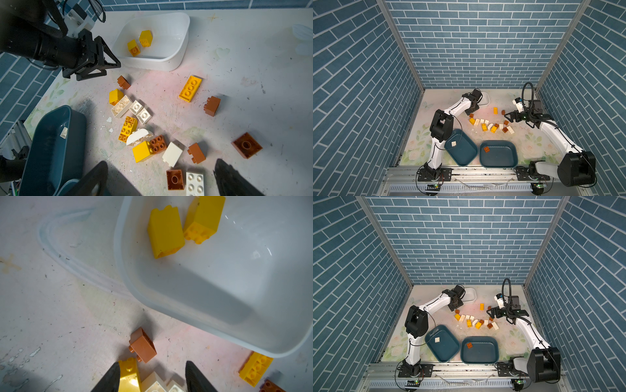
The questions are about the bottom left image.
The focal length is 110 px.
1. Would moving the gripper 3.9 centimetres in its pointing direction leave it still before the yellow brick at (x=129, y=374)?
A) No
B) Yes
A
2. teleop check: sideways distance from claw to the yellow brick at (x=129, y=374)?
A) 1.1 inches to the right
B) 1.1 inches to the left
B
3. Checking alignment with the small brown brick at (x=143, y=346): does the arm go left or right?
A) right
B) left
B
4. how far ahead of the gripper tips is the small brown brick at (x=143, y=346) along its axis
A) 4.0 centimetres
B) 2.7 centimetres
A
